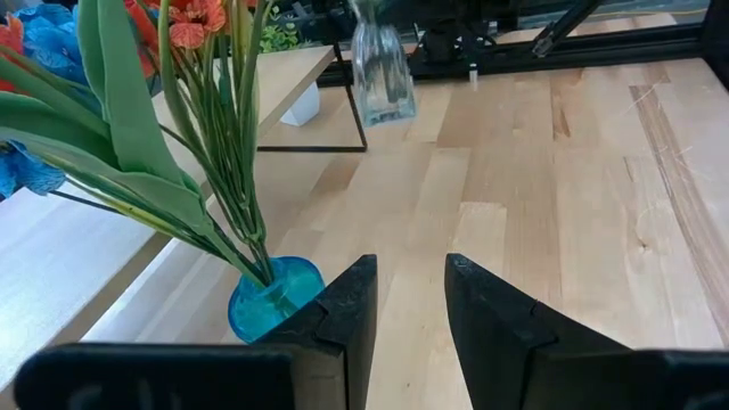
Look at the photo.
| the point at column 328, row 100 distance to camera (cm) | 66.5 |
| viewer distance to the point at column 56, row 48 (cm) | 15.4 |
| depth of the point at column 21, row 338 (cm) | 18.6 |
| the point at column 172, row 18 depth (cm) | 16.7 |
| front-most of the point at column 578, row 149, the point at column 239, row 193 | point at column 239, row 193 |
| depth reading for the point at column 175, row 16 (cm) | 16.8 |
| the point at column 175, row 16–the point at column 328, row 100 distance (cm) | 50.9 |
